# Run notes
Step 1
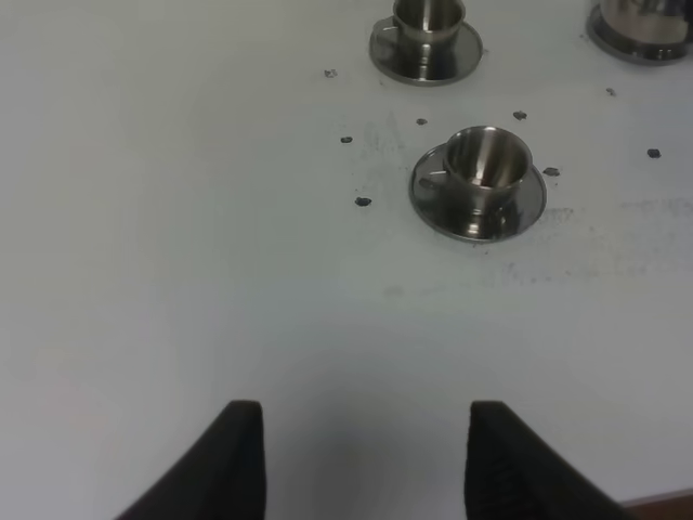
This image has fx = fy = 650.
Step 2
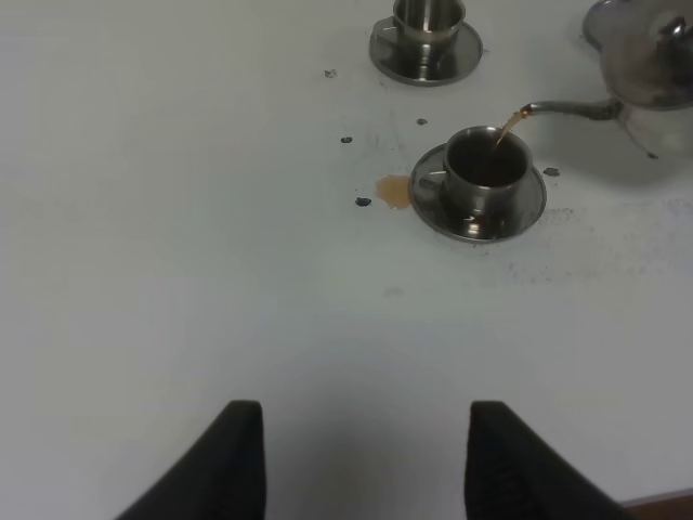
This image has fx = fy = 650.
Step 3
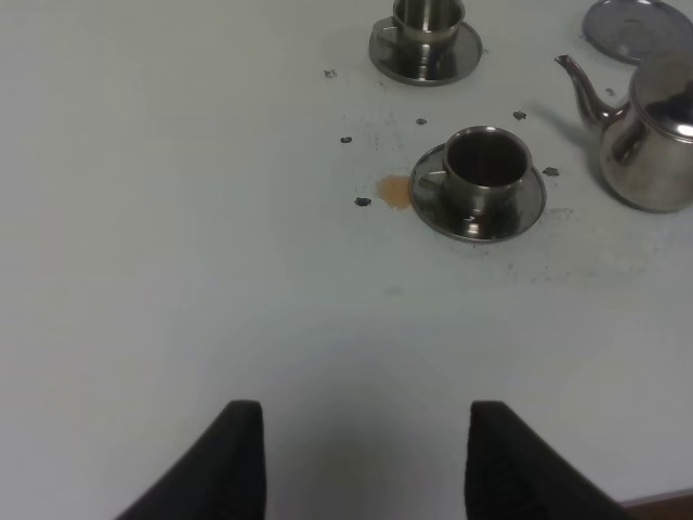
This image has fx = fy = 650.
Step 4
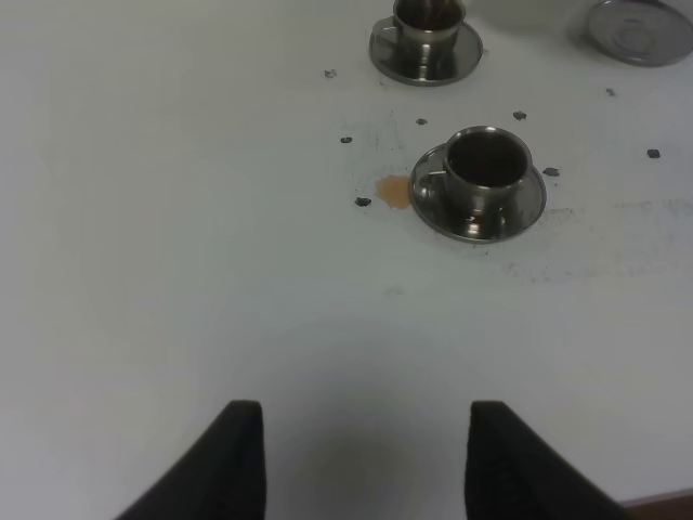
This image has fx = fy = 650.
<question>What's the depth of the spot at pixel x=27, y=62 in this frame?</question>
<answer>Estimated at 528 mm.</answer>
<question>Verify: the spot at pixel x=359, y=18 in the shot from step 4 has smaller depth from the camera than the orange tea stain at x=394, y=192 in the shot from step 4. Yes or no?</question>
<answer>no</answer>
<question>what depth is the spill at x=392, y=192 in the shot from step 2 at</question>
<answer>Around 461 mm.</answer>
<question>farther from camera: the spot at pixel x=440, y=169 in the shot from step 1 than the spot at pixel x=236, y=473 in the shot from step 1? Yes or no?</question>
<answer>yes</answer>
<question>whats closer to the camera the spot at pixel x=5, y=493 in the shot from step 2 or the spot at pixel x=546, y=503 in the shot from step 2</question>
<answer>The spot at pixel x=546, y=503 in the shot from step 2.</answer>
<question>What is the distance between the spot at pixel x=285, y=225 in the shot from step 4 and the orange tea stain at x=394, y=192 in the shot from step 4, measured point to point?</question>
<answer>The distance is about 81 mm.</answer>
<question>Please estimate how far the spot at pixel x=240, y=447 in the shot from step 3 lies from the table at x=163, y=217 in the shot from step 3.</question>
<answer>My estimate is 362 mm.</answer>
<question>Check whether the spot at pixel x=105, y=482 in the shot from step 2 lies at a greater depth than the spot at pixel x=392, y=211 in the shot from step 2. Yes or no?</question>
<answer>no</answer>
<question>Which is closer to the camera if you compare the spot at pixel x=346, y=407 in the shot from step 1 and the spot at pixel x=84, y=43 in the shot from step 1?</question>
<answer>Looks like the spot at pixel x=346, y=407 in the shot from step 1.</answer>
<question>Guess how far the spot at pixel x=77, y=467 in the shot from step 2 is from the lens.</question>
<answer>The spot at pixel x=77, y=467 in the shot from step 2 sits about 343 mm away.</answer>
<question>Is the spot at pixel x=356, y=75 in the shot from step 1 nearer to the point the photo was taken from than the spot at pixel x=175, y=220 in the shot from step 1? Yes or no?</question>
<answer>no</answer>
